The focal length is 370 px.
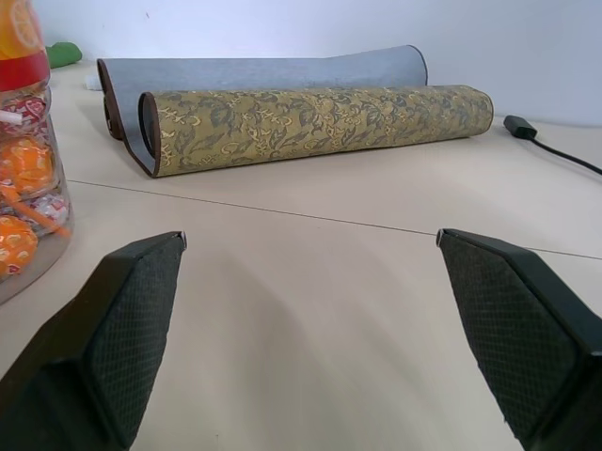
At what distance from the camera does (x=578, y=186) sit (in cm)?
32.4

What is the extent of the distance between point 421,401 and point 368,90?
0.27 m

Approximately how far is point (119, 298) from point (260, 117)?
0.741 ft

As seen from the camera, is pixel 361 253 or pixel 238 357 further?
pixel 361 253

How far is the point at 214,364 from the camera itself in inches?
5.40

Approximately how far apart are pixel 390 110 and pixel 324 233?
0.16m

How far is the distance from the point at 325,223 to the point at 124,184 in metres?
0.14

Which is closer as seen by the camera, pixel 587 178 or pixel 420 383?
pixel 420 383

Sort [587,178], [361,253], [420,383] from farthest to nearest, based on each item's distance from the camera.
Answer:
[587,178] → [361,253] → [420,383]

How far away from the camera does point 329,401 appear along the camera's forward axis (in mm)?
128

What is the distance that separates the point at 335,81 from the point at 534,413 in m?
0.37

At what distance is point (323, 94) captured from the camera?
30.4 centimetres

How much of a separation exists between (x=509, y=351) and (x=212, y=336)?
109 millimetres

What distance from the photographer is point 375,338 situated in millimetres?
154

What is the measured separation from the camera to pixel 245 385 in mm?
131

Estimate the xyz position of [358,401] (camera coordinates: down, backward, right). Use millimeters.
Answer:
(62, -129, 22)

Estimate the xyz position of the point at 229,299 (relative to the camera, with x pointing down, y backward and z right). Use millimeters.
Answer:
(33, -165, -29)

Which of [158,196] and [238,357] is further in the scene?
[158,196]

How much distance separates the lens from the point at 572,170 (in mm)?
358

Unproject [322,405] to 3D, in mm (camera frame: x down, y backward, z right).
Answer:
(62, -127, 9)

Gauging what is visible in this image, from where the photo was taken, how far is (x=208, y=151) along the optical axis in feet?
0.85

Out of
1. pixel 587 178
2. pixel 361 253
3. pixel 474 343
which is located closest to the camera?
pixel 474 343

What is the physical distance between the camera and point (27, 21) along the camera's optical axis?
0.463 ft
